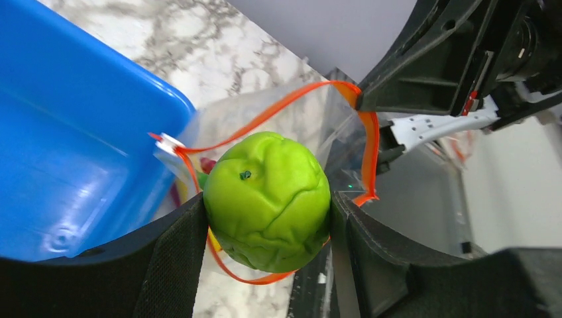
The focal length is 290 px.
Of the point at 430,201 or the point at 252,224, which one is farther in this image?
the point at 430,201

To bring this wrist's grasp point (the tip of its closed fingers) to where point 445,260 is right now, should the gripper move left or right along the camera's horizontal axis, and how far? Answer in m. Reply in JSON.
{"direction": "right", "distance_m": 0.040}

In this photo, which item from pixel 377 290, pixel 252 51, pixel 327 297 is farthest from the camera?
pixel 252 51

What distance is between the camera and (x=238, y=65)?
1.828ft

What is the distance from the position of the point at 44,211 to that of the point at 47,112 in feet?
0.388

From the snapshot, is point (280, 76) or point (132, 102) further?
point (280, 76)

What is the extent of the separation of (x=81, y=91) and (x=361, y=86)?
0.960 feet

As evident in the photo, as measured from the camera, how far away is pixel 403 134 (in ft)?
1.573

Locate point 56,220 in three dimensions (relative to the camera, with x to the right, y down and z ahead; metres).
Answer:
(-0.240, 0.061, 0.300)

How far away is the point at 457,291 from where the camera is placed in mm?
47

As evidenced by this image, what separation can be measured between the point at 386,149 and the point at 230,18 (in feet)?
1.367

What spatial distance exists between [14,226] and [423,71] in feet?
1.298

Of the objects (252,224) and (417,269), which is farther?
(252,224)

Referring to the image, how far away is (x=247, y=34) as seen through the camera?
61.2cm

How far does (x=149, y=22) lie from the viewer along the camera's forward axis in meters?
0.474

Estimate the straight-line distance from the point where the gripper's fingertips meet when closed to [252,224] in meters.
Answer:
0.036

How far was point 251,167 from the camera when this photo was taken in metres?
0.121

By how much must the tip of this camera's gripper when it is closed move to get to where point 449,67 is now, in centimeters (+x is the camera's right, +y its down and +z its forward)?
(13.2, -9.0, 6.4)

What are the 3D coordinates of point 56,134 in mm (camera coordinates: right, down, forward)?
(-264, -33, 330)

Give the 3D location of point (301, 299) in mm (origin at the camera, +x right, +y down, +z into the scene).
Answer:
(27, 207, 432)

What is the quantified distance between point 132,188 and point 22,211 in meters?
0.101

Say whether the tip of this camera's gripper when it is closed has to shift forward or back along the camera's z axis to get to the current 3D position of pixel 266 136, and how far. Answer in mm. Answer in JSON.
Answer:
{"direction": "back", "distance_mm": 18}

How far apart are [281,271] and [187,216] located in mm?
51

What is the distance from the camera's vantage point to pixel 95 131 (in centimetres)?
34.8

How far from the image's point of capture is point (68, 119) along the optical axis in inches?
13.35

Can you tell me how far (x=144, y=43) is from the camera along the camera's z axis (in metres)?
0.454

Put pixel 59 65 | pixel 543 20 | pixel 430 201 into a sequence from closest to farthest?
pixel 543 20, pixel 59 65, pixel 430 201
